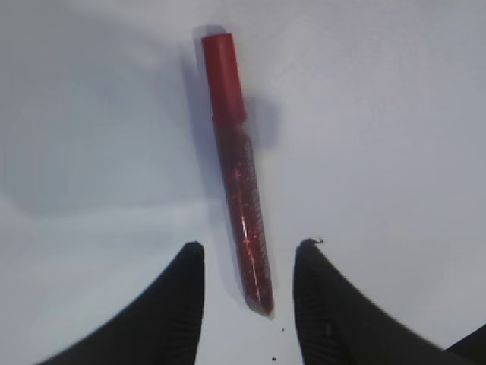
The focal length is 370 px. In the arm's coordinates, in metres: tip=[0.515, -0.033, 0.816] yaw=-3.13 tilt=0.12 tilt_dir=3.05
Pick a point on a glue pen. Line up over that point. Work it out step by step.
Glue pen: at (239, 198)
Spot straight below the gripper: (237, 208)
Error right in the image ~ 0.001 m
Error up in the image ~ 0.005 m
Image right, in the arm's axes = (cos(yaw), sin(yaw)) = (cos(-3.13), sin(-3.13)) = (-1.000, -0.012)
Image up, in the arm's axes = (-sin(yaw), cos(yaw)) = (0.012, -1.000)
Move = error right * image right + error up * image up = 0.001 * (-1.000, -0.012) + 0.005 * (0.012, -1.000) = (-0.001, -0.005) m
Goal = tip + move = (0.515, -0.033) + (-0.001, -0.005) = (0.514, -0.038) m
Distance to move = sqrt((-0.001)**2 + (-0.005)**2) = 0.005 m
Lined up to begin with (within 0.02 m)? 0.005 < 0.02, so yes
